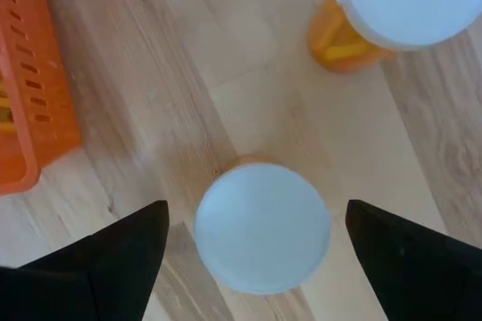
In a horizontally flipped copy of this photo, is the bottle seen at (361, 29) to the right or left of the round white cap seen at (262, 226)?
Left
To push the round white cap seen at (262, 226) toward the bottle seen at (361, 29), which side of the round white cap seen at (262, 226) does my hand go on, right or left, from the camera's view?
Left
